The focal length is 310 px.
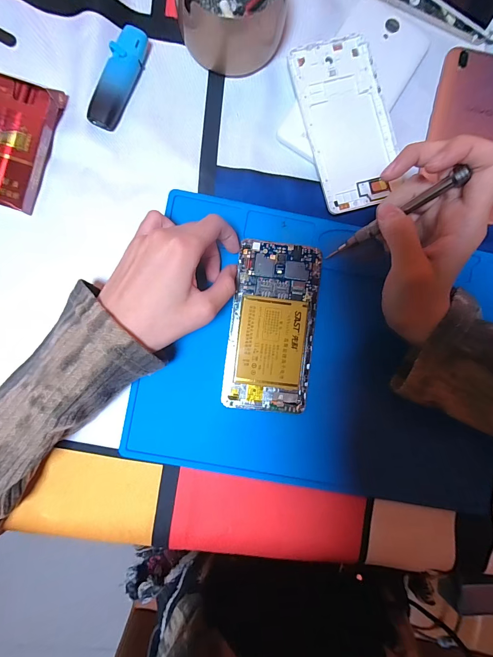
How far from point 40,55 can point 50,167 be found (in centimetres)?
9.6

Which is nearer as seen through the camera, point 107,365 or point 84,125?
point 107,365

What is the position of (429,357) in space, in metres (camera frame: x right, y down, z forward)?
(0.138, 0.022, 0.235)

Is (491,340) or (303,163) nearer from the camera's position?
(491,340)

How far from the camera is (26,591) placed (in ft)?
2.820

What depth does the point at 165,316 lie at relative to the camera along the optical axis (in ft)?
0.674

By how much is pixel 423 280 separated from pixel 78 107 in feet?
1.007

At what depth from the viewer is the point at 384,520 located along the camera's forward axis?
10.99 inches

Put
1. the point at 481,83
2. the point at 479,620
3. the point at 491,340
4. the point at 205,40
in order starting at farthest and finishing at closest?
the point at 479,620
the point at 481,83
the point at 205,40
the point at 491,340

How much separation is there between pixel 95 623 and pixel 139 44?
1385 millimetres

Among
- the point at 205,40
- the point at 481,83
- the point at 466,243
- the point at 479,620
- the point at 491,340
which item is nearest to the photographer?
the point at 466,243

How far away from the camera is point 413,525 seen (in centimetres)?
27.8

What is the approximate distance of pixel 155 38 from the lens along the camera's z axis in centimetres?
27.1

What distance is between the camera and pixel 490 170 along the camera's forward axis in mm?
174

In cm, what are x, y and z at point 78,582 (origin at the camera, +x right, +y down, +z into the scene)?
(-52.5, 79.3, 96.1)

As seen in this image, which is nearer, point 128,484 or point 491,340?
point 491,340

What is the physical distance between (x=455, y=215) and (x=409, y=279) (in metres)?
0.043

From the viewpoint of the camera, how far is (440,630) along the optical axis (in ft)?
1.819

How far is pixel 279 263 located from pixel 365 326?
93mm

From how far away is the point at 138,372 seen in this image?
0.698 ft

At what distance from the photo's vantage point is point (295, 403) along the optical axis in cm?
26.1

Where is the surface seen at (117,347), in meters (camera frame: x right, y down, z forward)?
(-0.082, 0.012, 0.195)

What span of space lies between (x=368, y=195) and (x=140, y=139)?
201mm
